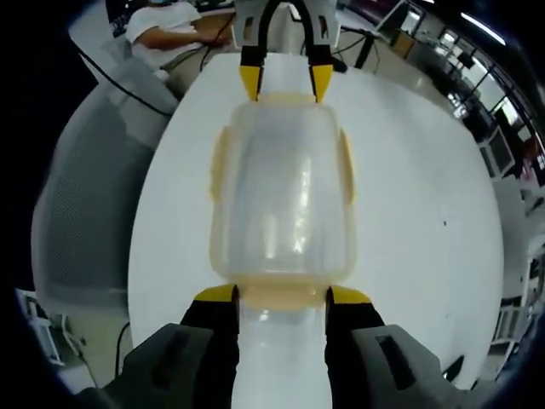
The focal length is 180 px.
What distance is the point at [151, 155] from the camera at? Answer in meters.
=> 0.298 meters.
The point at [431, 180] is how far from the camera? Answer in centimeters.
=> 29.0 centimeters.
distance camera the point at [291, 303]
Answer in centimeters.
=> 11.1 centimeters.
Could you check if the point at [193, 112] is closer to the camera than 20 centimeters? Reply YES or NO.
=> NO.
